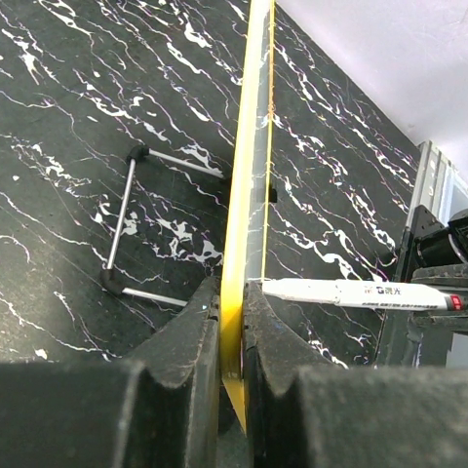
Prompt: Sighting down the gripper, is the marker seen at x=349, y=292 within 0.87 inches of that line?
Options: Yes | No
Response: No

